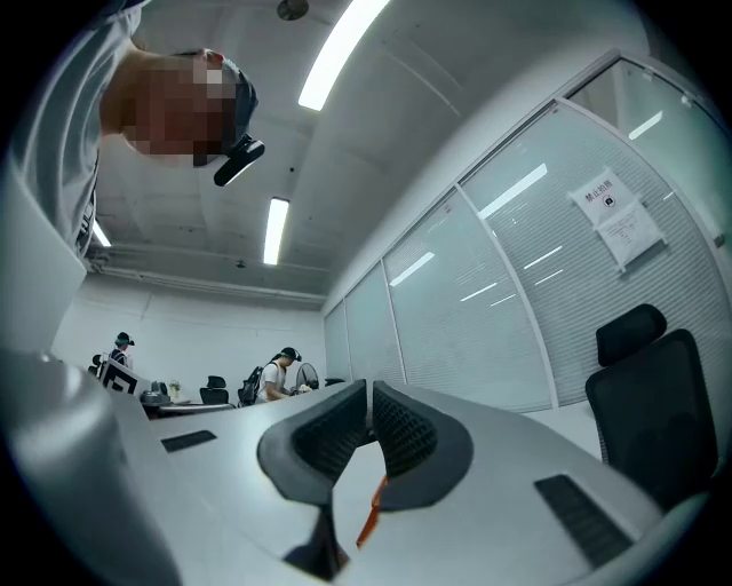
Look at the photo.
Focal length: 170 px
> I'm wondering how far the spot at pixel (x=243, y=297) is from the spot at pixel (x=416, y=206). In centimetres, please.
403.5 cm.
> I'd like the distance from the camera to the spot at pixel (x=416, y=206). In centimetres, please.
176.7 cm.
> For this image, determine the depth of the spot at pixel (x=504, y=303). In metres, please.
0.937 m.
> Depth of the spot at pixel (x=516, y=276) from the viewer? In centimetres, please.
89.0 cm.
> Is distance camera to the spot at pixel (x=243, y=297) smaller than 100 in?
No.
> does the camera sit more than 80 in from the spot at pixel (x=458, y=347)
No.
